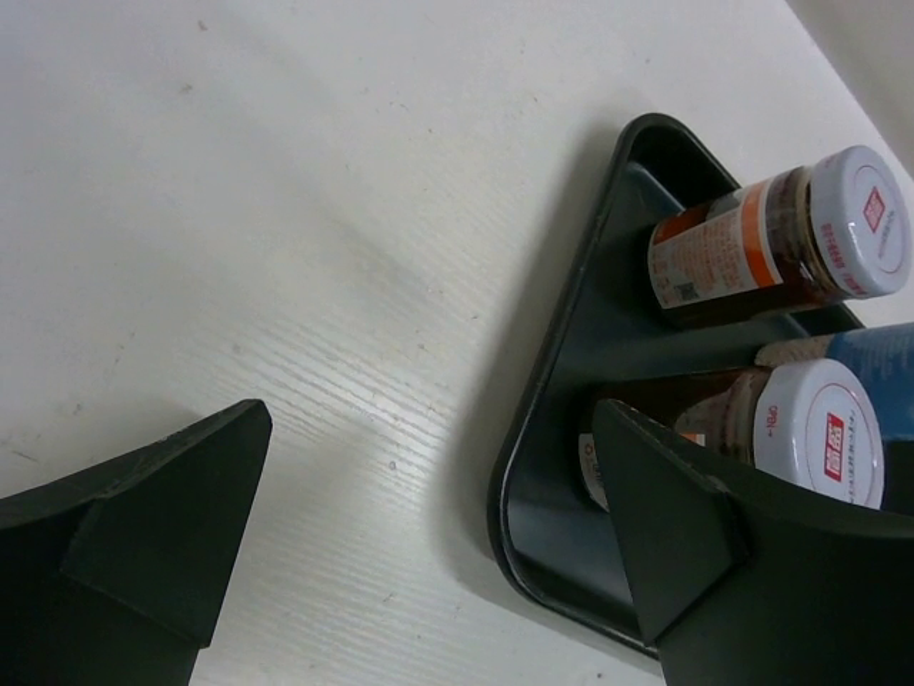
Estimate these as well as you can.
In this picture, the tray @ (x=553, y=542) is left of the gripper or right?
right
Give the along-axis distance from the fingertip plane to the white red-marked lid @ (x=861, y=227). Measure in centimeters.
8.6 centimeters
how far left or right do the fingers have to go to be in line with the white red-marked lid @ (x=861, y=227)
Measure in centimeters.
16.2 centimeters to the right
